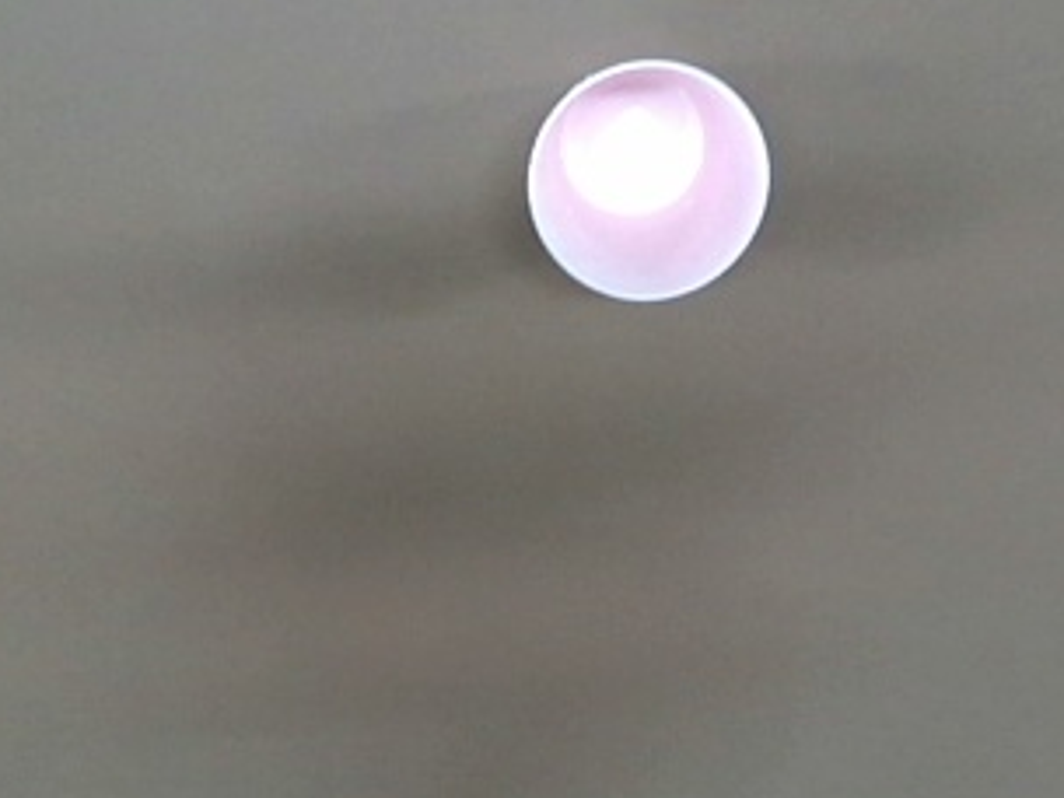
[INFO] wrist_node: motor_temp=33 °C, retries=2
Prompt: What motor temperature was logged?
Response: The logged motor temperature was 33 °C.

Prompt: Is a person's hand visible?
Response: No, no hand is visible.

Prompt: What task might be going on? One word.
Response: Grasping

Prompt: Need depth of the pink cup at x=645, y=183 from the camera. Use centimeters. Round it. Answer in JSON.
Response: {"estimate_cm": 51}

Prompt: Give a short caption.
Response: Round pale object on grey surface

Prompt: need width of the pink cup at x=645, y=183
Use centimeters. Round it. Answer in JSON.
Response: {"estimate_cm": 9}

